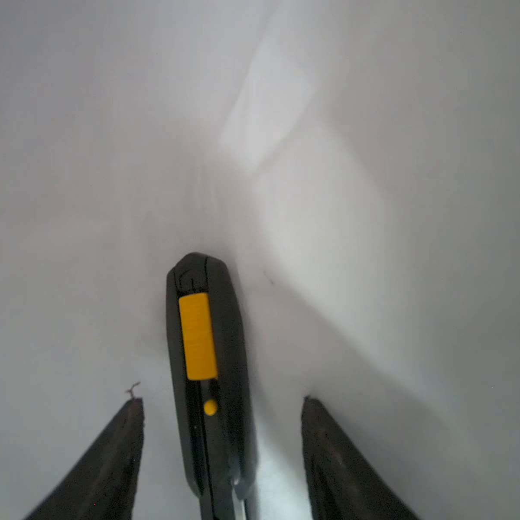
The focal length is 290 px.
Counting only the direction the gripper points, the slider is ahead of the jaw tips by 1.1 inches.
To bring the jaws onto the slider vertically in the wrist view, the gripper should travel 0.4 inches up.
